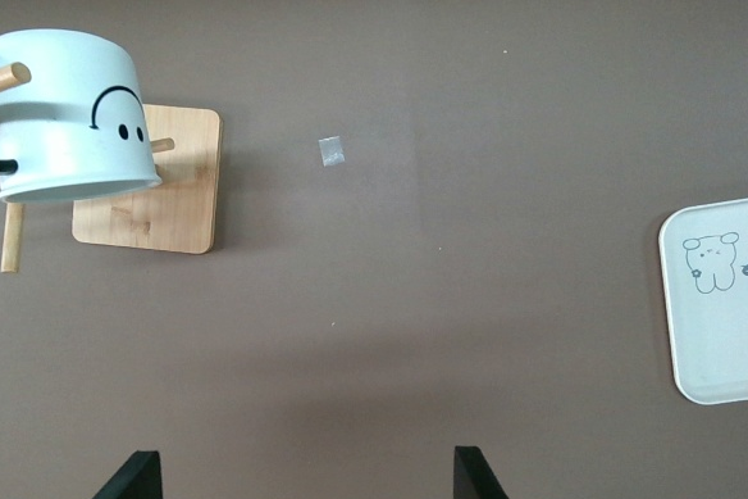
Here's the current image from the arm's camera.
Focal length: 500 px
**In the end effector frame, what up/down move lines me up with the cup? (Unit: m)**
up: 0.127 m

**Left of the end effector or right of it, where's the cup?**
left

**How much further along its pointing direction must the tool tip go to reach the level of the cup? (Unit: m)**
0.124 m

